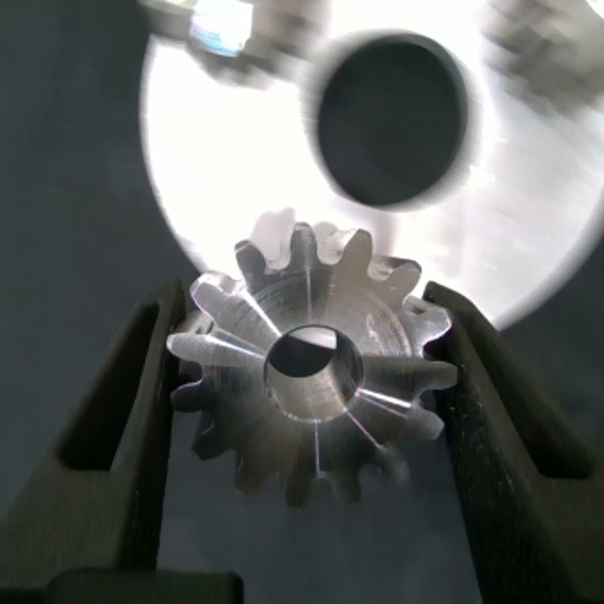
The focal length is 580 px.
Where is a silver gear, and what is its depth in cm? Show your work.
Location: (314, 425)
Edge pixels: (298, 224), (323, 477)
Size in the image = √((323 - 298)² + (477 - 224)²) = 254 px
Actual size ≈ 4.3 cm
Distance from the camera = focal length · actual size / size in the image = 580 · 4.3 / 254 = 9.8 cm
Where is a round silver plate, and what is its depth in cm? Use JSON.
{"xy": [498, 231], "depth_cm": 17.1}
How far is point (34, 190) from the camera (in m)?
0.18
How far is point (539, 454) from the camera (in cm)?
8.5
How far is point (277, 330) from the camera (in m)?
0.10
